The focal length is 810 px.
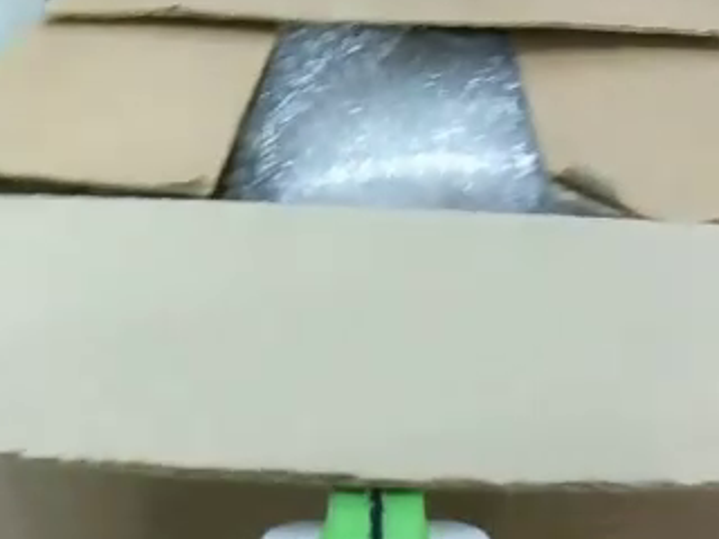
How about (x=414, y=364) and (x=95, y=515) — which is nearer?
(x=414, y=364)

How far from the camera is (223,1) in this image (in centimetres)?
35.7

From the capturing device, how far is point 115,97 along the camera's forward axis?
0.295m

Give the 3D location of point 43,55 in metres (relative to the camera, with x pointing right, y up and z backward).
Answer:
(-0.136, 0.093, -0.322)

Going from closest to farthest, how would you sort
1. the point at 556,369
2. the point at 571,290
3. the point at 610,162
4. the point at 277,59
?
the point at 556,369 → the point at 571,290 → the point at 610,162 → the point at 277,59

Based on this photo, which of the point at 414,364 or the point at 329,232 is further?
the point at 329,232

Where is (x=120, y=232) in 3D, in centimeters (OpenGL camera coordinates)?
(-6.7, 1.0, -21.8)

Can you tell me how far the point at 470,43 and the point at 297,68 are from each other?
0.250 ft

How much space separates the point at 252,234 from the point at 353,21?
0.158 meters

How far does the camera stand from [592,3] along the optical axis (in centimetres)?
35.6

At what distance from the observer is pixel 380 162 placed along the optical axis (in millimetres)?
274

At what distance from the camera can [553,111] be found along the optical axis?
296 mm

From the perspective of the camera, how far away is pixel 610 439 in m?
0.152

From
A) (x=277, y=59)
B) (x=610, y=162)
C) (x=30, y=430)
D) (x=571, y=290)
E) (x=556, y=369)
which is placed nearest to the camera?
(x=30, y=430)

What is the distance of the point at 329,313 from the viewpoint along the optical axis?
188 mm

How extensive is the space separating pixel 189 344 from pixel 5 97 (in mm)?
178

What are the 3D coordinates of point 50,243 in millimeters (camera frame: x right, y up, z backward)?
(-86, 7, -213)

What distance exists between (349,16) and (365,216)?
147mm

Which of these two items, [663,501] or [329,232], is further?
[663,501]

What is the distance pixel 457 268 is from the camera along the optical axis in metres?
0.206

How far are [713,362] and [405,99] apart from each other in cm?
16.9

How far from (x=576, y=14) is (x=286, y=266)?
0.214m

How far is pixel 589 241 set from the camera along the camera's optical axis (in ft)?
0.753
